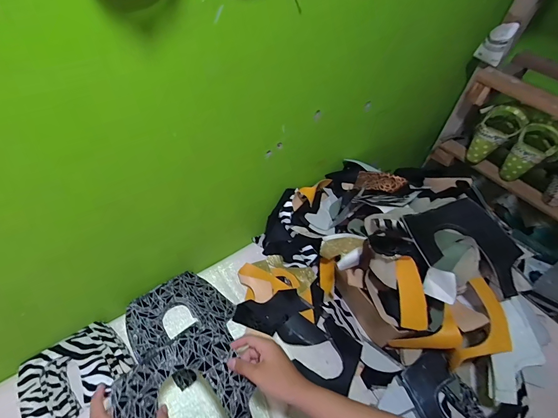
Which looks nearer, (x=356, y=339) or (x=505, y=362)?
(x=505, y=362)

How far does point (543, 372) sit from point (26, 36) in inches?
36.67

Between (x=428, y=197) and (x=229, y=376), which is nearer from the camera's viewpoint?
(x=229, y=376)

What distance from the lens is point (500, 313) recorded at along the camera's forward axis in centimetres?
57.3

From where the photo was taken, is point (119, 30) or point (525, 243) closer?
point (119, 30)

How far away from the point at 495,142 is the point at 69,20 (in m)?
0.865

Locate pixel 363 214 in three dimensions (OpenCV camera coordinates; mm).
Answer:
(172, 12, 693)

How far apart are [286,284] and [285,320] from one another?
0.078m

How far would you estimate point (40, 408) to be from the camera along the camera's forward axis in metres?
0.501

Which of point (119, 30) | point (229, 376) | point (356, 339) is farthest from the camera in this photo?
point (356, 339)

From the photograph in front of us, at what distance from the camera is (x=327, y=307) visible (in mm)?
639

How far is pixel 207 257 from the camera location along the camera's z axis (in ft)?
2.401

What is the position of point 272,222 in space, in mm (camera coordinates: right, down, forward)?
(-18, 31, 754)

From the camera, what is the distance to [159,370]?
0.445 m

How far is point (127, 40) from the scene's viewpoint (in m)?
0.319

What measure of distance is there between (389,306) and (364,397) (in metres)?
0.172

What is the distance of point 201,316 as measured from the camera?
0.624m

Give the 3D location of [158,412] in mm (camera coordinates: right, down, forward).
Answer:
(-159, 268, 418)

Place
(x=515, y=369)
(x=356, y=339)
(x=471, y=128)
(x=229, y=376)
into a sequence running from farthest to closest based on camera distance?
1. (x=471, y=128)
2. (x=356, y=339)
3. (x=515, y=369)
4. (x=229, y=376)

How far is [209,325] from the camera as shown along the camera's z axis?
613 millimetres

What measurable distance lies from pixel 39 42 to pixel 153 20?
0.352 feet

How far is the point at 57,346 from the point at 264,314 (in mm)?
385

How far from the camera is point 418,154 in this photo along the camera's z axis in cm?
114.4
